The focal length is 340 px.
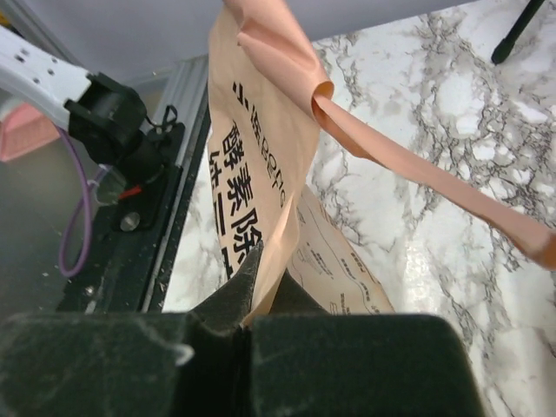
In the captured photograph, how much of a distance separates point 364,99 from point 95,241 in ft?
1.384

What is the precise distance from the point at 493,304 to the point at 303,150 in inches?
10.21

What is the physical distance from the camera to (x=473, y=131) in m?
0.384

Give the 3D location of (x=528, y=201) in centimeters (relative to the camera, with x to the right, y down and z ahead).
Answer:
(23.7, -0.9, 32.2)

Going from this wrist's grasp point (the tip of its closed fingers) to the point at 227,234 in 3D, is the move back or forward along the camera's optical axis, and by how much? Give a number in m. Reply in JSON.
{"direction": "forward", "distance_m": 0.026}

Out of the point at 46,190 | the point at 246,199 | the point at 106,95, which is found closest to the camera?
the point at 246,199

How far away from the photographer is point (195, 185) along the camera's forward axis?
477 millimetres

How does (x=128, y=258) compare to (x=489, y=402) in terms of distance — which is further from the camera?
(x=128, y=258)

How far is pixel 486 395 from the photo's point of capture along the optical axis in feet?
0.097

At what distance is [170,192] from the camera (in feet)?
1.575

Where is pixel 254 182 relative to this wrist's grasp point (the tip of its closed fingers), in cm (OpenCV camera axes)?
(-0.6, -3.3, 1.3)

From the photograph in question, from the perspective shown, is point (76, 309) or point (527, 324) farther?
point (76, 309)

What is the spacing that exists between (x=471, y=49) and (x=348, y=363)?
1.784 ft

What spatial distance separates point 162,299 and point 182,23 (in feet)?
1.636

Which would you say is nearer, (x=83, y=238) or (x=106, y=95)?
(x=106, y=95)

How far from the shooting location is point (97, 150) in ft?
1.396

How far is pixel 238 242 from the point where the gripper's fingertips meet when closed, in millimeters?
22

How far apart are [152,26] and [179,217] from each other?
1.323 ft

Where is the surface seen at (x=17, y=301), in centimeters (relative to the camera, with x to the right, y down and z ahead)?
(-35.8, 12.3, 45.9)

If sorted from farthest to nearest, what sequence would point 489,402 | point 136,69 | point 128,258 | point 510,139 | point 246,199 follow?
point 136,69, point 128,258, point 510,139, point 246,199, point 489,402

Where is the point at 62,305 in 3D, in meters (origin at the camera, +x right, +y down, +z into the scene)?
(-0.277, 0.121, 0.430)

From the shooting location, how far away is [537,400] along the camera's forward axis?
0.244 metres

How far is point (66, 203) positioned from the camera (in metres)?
0.545

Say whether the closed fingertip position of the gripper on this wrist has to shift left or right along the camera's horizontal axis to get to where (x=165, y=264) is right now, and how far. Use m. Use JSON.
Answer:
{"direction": "left", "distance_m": 0.137}

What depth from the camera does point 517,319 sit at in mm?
274

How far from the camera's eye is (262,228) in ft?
0.498

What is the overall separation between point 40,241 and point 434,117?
22.99 inches
